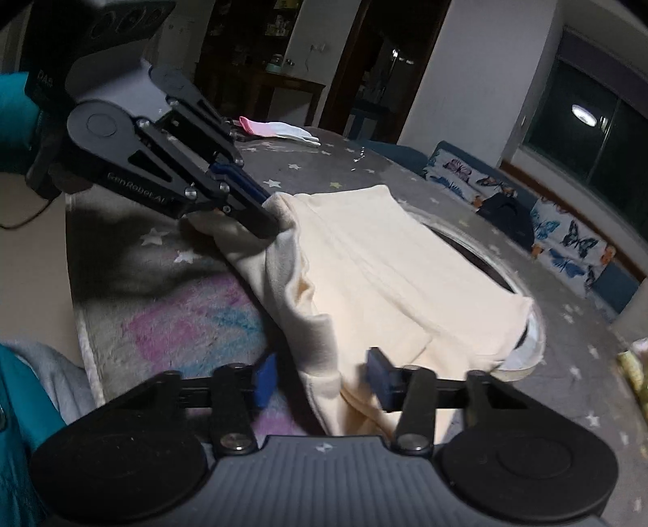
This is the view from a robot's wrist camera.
The surface at (x=239, y=178): less than 0.2 m from camera?
Answer: Yes.
Which is more close to camera, the surface at (x=369, y=100) or the surface at (x=439, y=78)?
Answer: The surface at (x=439, y=78).
does the camera sit more than 1 m from the surface at (x=352, y=79)
Answer: Yes.
Taking the surface at (x=342, y=207) as the reference, how far behind it is the surface at (x=391, y=51) in depth?
Answer: 2.31 m.
